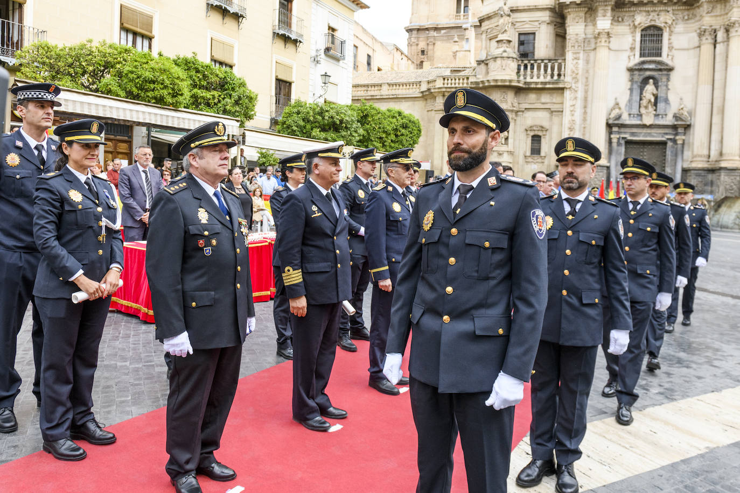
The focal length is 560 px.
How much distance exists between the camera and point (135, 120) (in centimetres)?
1420

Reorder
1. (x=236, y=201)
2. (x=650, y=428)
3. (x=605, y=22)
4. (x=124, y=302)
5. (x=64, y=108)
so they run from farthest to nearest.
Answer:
(x=605, y=22) > (x=64, y=108) > (x=124, y=302) > (x=650, y=428) > (x=236, y=201)

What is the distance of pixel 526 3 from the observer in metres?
38.5

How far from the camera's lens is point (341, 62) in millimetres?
35812

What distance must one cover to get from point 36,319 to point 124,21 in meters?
20.6

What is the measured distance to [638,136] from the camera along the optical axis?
1394 inches

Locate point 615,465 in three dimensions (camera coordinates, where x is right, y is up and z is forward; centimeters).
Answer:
(187, -166, 425)

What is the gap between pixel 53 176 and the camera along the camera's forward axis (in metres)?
3.96

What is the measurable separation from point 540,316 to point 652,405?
370 cm

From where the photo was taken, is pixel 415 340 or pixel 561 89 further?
pixel 561 89

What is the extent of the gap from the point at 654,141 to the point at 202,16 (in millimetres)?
27775

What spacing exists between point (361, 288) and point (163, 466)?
4349 mm

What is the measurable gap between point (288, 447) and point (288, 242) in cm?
161

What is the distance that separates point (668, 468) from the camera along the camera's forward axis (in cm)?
422

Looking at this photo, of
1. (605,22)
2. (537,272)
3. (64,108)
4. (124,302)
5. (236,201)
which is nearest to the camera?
(537,272)

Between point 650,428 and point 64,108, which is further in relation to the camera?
point 64,108

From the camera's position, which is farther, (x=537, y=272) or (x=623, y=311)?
(x=623, y=311)

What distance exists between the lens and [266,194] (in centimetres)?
1739

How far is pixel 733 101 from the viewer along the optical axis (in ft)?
106

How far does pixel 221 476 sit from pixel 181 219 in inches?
67.6

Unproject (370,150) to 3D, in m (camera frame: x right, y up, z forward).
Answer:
(0.00, 1.21, 7.05)

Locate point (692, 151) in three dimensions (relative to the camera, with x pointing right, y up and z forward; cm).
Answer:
(1983, 584, 3441)

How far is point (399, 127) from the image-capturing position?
37031 millimetres
